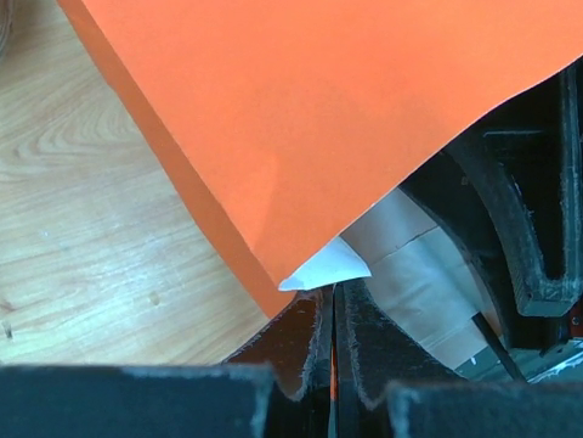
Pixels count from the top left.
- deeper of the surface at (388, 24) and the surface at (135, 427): the surface at (388, 24)
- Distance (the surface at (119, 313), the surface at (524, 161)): 11 inches
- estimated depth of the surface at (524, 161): 5 inches
